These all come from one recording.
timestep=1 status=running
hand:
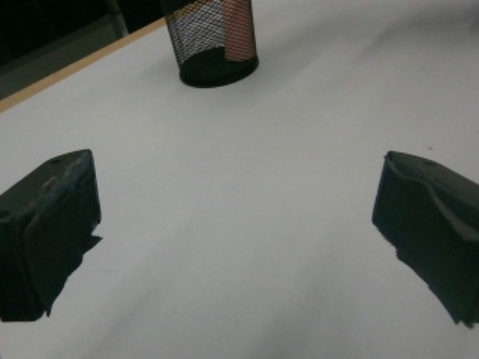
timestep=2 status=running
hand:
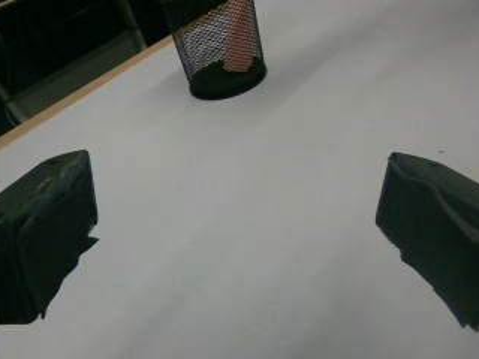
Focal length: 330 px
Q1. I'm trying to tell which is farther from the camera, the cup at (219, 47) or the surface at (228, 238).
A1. the cup at (219, 47)

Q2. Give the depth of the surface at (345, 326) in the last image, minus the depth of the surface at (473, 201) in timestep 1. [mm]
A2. 74 millimeters

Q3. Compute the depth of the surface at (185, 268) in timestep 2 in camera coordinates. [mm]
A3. ~182 millimeters

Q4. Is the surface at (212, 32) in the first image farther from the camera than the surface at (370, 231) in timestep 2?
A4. yes

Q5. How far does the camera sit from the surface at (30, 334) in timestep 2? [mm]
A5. ~169 millimeters

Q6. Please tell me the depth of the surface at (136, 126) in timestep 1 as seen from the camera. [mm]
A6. ~283 millimeters

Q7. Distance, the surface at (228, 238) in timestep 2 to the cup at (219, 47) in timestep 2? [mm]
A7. ~194 millimeters

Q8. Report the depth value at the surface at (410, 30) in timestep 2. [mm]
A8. ~338 millimeters

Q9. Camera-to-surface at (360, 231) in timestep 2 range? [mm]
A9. ~177 millimeters

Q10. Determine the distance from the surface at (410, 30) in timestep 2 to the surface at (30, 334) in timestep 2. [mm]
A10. ~407 millimeters

